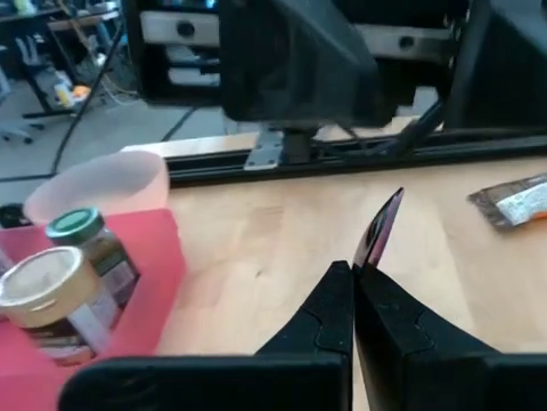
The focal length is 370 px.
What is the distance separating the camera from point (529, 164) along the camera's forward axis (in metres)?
0.445

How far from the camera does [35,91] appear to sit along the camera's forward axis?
3.723m

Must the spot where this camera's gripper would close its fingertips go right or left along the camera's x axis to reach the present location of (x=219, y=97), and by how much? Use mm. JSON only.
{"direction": "left", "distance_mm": 42}

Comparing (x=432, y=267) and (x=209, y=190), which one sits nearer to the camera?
(x=432, y=267)

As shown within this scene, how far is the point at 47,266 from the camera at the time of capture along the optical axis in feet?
0.951

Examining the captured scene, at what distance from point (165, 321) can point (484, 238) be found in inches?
13.07

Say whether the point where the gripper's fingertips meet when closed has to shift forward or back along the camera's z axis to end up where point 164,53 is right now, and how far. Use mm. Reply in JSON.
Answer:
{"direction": "forward", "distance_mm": 40}

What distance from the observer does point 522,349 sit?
0.260 m

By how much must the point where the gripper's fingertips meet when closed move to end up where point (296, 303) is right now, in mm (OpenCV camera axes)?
(1, 73, 242)

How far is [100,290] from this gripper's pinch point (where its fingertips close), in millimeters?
248

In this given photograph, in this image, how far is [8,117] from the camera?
381.6 centimetres

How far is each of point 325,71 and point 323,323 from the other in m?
0.054

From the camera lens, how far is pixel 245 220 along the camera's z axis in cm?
47.9

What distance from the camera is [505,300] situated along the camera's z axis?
0.975ft

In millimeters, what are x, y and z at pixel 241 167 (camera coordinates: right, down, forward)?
(-47, -57, 563)

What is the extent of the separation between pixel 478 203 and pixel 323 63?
394 mm

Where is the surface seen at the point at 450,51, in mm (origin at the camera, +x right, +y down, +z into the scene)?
(69, -59, 136)

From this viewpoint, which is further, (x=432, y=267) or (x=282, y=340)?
(x=432, y=267)

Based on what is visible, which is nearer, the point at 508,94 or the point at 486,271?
the point at 508,94

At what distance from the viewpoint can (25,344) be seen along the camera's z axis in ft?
1.257

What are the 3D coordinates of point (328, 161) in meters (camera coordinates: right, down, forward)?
(0.079, -0.062, 0.520)

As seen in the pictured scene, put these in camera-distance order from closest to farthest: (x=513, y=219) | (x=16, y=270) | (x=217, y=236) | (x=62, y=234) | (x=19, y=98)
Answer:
1. (x=16, y=270)
2. (x=62, y=234)
3. (x=513, y=219)
4. (x=217, y=236)
5. (x=19, y=98)

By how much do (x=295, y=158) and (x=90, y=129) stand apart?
3487 mm

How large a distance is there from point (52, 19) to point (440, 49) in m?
4.370

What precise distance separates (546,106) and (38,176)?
3.327 meters

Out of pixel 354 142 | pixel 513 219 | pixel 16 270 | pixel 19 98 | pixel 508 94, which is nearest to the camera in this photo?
pixel 508 94

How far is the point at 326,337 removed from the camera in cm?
6.2
